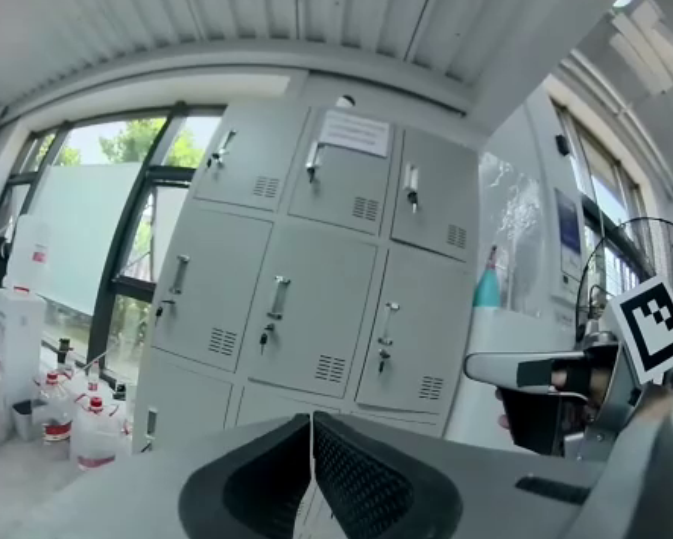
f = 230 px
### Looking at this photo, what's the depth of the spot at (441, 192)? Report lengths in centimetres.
The spot at (441, 192) lies at roughly 70.2 cm from the camera.

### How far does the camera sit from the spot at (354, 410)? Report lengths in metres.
The estimated depth of the spot at (354, 410) from the camera is 0.531 m.

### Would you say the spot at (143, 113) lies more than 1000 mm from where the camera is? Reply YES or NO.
YES.

